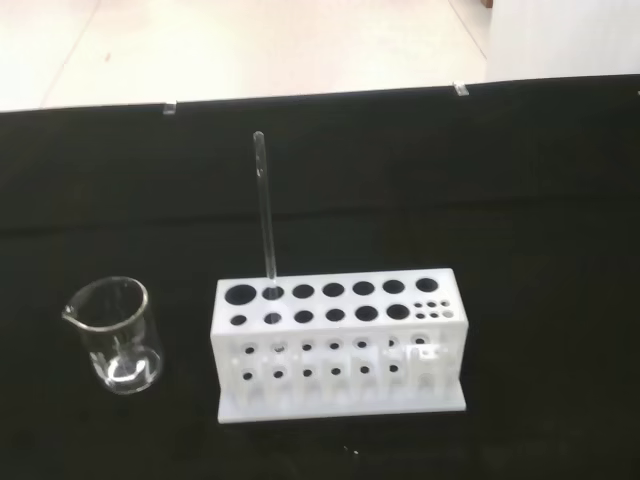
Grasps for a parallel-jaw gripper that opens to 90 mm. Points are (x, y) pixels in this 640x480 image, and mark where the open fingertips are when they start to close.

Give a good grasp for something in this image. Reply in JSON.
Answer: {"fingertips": [[62, 343], [160, 308]]}

